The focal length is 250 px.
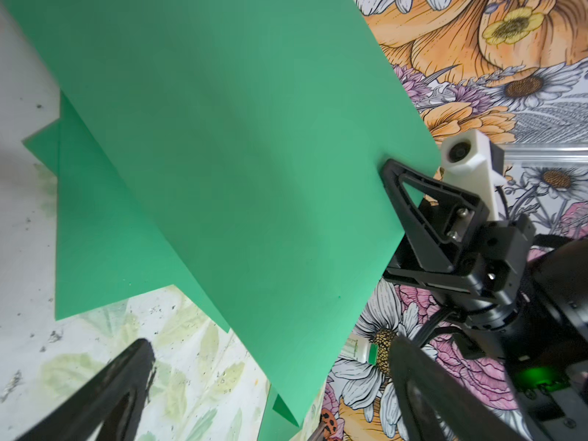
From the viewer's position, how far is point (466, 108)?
0.57 metres

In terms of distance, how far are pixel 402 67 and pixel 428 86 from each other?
0.08 metres

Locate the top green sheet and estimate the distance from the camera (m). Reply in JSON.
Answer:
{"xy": [235, 172], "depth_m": 0.133}

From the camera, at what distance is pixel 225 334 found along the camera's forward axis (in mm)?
241

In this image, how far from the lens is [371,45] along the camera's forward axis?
8.00 inches

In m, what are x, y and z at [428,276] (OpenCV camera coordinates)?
(0.102, 0.040, 0.200)

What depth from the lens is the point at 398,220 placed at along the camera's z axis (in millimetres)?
194

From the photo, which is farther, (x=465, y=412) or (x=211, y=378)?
(x=211, y=378)

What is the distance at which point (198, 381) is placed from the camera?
214mm

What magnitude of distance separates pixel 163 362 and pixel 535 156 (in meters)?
0.86

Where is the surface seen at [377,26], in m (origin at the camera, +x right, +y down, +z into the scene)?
(0.141, -0.312, 0.428)

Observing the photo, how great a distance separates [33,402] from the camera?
112 mm

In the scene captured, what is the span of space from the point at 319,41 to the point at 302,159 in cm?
8.6

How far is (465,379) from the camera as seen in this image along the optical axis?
597 mm

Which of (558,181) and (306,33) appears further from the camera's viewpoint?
(558,181)

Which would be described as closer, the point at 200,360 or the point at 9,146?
the point at 9,146

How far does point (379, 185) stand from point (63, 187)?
191 millimetres

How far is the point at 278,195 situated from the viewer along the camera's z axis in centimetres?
14.5
